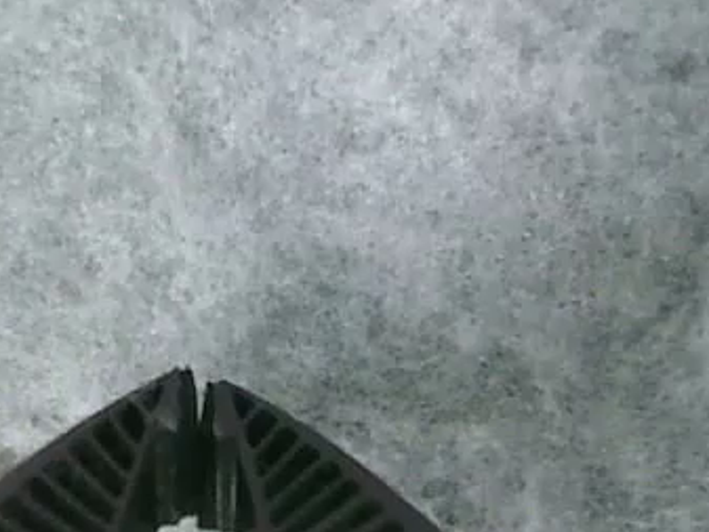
The camera depth at the spot at [512, 261] is 145 mm.
Measured from the camera, the spot at [573, 217] is 146 mm away.
Along the camera's viewing axis, the spot at [219, 68] is 140 mm out.
The real-world distance between the spot at [573, 217] and the spot at [695, 179] is approximately 19 mm.
The spot at [512, 261] lies at a distance from the spot at [348, 329] of about 27 mm.
